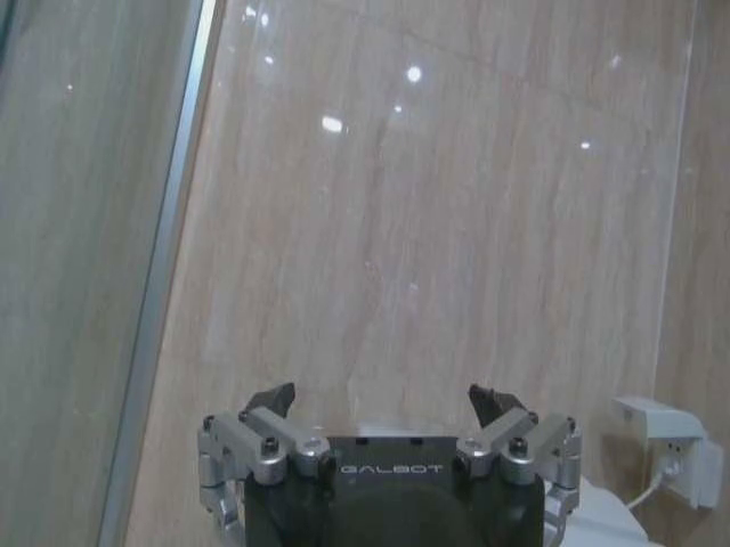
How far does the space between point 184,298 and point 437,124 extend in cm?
57.4

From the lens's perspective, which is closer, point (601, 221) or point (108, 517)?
point (108, 517)

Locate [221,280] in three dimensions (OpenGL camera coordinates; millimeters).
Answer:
(-275, 0, -699)

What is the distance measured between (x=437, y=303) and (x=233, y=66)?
54.8 centimetres

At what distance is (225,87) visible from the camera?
736 millimetres

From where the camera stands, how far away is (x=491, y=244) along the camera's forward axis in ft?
2.61

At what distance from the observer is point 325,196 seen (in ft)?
2.45

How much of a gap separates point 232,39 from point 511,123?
612 millimetres

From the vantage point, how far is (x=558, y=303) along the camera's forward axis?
81.5 cm

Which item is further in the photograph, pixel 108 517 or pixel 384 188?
pixel 384 188

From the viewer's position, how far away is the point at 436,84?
807mm

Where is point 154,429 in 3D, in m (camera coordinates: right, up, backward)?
(-0.374, -0.195, -0.648)

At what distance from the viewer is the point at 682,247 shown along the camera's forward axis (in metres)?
0.83

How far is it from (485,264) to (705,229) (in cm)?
48.1

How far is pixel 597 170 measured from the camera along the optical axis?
85.0 centimetres

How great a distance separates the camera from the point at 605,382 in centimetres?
81.6

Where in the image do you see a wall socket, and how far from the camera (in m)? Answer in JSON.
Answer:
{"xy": [667, 446], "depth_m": 0.735}
